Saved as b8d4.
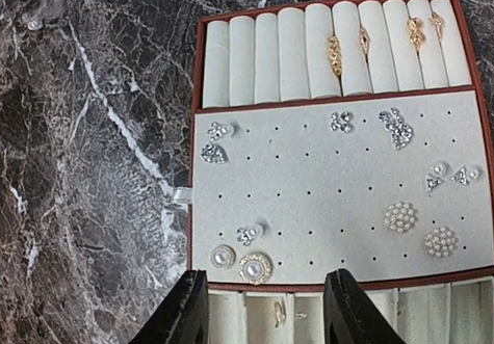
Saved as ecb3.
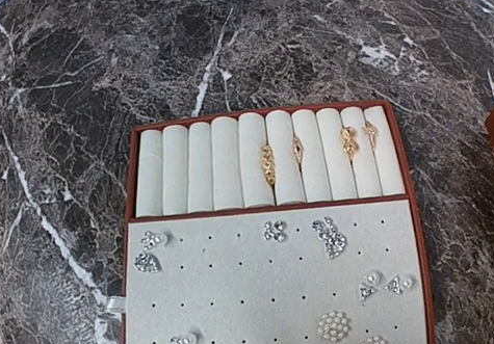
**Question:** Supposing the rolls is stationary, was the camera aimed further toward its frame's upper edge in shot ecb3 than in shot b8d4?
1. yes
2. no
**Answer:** 1

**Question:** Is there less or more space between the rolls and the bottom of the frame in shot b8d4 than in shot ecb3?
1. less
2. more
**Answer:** 2

